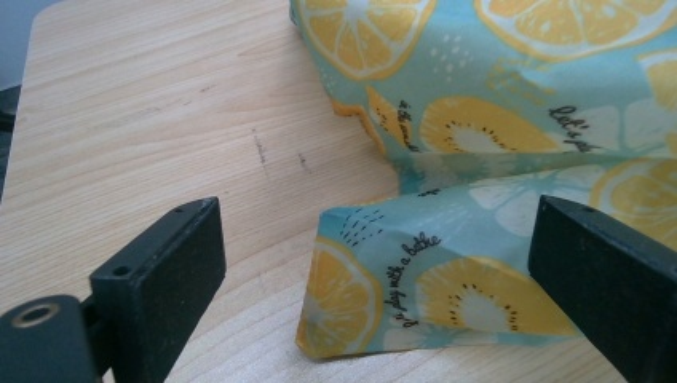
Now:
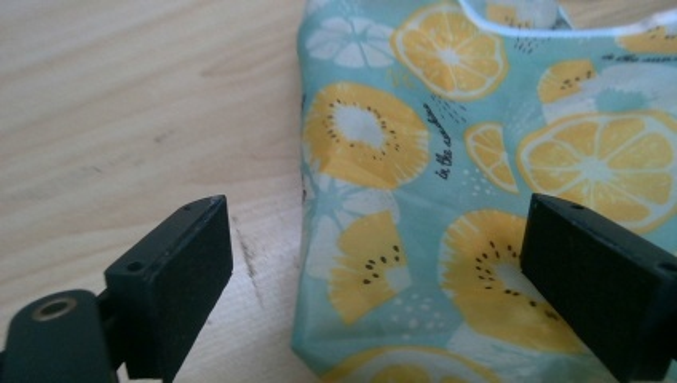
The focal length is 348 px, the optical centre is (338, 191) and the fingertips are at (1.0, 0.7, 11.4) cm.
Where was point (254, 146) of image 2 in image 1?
[272, 89]
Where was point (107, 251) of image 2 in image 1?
[158, 152]
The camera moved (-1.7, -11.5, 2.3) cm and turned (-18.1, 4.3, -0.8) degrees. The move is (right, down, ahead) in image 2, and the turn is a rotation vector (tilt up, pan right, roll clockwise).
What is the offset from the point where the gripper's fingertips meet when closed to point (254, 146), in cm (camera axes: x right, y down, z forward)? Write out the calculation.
In image 1: (272, 89)
Lens distortion: small
Without the rotation = (272, 89) rotated by (18.1, -4.3, 0.8) degrees = (233, -53)
Parallax in y = -53 - 146 = -199 px
Pixels from centre = -53 - 191 = -244 px
Depth = (focal length · move down - pixels from centre · move ahead) / parallax = (348 · (-11.5) - (-244) · 2.3) / (-199) = (-4002 - (-561.2)) / (-199) = -3440.8 / (-199) = 17.3 cm
Right of the camera = (x - centre x) · depth / focal length = (254 - 338) · 17.3 / 348 = -4.2 cm
Down from the camera = (y - centre y) · depth / focal length = (146 - 191) · 17.3 / 348 = -2.2 cm
From the fingertips = (right, down, depth) - fingertips = (-4.2, -2.2, 17.3) - (1.0, 0.7, 11.4) = (-5.2, -2.9, 5.9) cm
Between the fingers? no
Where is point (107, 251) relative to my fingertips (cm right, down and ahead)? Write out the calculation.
In image 1: (158, 152)
Lens distortion: small
Without the rotation = (158, 152) rotated by (18.1, -4.3, 0.8) degrees = (105, 24)
Parallax in y = 24 - 251 = -227 px
Pixels from centre = 24 - 191 = -167 px
Depth = (focal length · move down - pixels from centre · move ahead) / parallax = (348 · (-11.5) - (-167) · 2.3) / (-227) = (-4002 - (-384.1)) / (-227) = -3617.9 / (-227) = 15.9 cm
Right of the camera ≈ -10.7 cm
Down from the camera ≈ 2.8 cm
From the fingertips = (right, down, depth) - fingertips = (-10.7, 2.8, 15.9) - (1.0, 0.7, 11.4) = (-11.7, 2.1, 4.5) cm
Between the fingers? no
